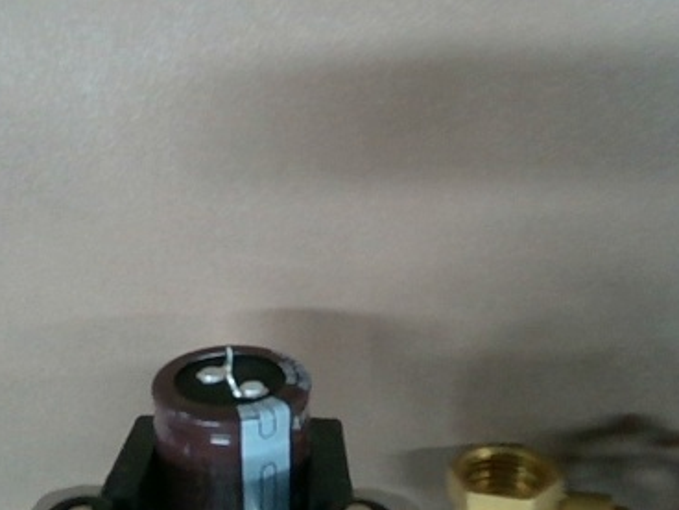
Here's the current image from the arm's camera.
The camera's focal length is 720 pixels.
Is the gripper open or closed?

Can't tell from this view

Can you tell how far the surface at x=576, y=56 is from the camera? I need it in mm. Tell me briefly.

Approximately 168 mm.

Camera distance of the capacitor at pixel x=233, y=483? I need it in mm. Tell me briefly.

That's 131 mm.

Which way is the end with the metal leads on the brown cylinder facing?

The end with the metal leads is facing up.

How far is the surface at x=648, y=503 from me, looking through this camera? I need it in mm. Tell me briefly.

Approximately 192 mm.

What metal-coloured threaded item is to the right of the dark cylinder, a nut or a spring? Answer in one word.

Nut

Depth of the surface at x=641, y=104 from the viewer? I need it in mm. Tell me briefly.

I'd estimate 170 mm.

